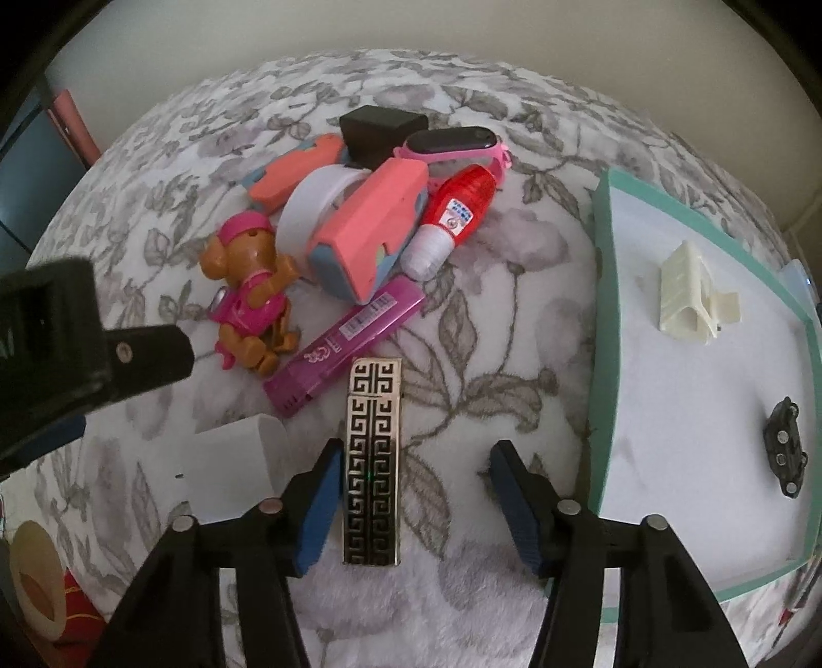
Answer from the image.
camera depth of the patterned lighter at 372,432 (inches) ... 4.3
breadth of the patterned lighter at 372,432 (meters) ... 0.019
